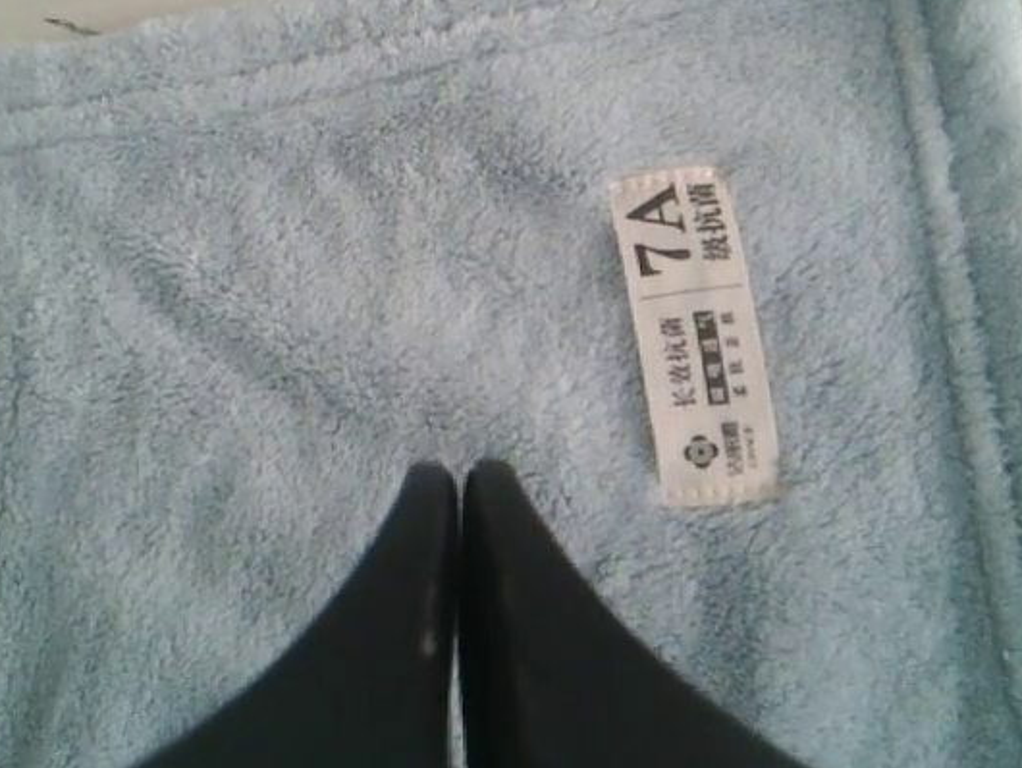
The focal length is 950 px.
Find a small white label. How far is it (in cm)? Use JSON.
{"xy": [693, 309], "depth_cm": 16.7}
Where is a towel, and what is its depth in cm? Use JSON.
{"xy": [205, 271], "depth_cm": 18.6}
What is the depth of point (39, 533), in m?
0.187
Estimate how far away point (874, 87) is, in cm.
16.9
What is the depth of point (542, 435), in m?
0.170
